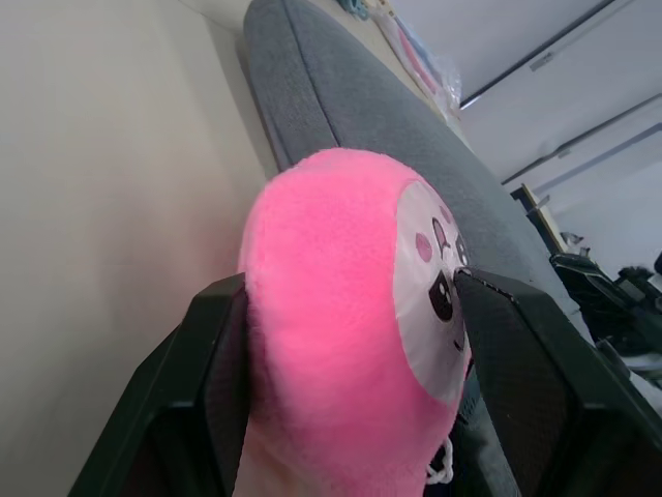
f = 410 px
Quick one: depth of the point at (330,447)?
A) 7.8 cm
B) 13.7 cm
A
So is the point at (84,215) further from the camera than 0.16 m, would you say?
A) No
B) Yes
A
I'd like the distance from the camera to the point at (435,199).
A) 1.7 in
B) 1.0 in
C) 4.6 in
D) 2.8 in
C
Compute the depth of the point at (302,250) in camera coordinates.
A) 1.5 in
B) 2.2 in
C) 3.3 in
C
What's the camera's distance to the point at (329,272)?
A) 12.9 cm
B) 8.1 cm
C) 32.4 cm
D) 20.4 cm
B
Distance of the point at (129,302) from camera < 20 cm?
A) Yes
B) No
A
